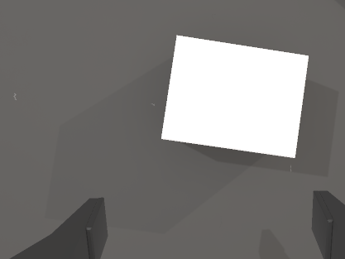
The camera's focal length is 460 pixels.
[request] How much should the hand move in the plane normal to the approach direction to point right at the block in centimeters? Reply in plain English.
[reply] 1.5 cm to the right and 1.2 cm up, then it's aligned.
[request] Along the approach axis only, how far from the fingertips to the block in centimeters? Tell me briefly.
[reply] 9.6 cm in the pointing direction.
